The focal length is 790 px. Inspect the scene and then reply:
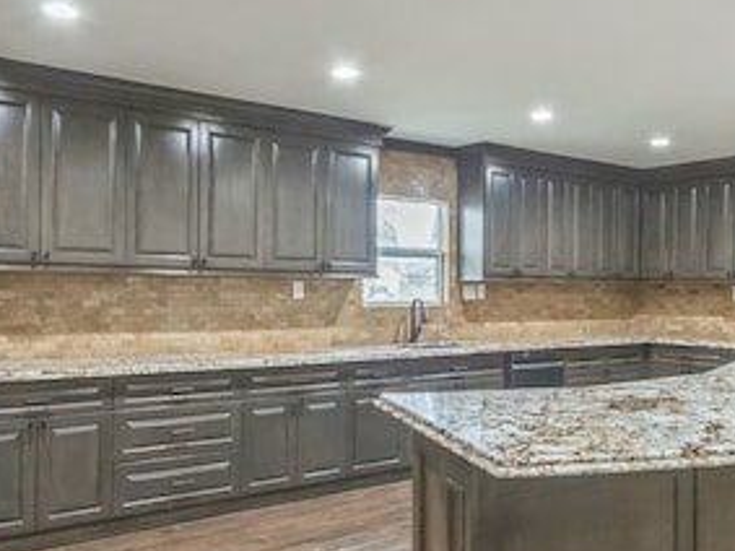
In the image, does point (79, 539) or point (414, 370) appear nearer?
point (79, 539)

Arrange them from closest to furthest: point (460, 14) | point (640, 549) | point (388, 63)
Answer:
point (640, 549), point (460, 14), point (388, 63)

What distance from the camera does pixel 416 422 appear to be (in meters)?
2.52

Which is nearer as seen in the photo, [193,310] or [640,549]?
[640,549]

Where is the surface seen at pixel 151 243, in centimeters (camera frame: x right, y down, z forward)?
(-123, -18, 471)

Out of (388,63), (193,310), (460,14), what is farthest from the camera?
(193,310)

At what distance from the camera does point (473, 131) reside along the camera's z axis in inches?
227

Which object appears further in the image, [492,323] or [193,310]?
[492,323]

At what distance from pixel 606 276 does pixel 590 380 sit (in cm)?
106

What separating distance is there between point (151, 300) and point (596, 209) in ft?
13.0

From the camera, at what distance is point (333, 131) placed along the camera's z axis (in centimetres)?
537

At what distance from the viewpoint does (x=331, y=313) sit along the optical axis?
5.79 meters

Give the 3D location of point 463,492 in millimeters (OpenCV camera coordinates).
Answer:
(287, 639, 2290)

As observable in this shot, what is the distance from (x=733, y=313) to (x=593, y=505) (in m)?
5.31

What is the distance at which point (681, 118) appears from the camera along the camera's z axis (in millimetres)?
5180

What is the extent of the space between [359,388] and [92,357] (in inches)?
63.9

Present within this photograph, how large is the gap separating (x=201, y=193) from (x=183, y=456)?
155 cm

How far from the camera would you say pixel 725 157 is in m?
6.57

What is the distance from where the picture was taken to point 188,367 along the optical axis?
14.8 ft

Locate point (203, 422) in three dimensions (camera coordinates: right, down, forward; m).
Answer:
(-0.91, 0.84, 4.54)

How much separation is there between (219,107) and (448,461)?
10.3ft

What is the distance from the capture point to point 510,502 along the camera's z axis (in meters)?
2.22

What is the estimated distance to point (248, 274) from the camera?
5.09 meters
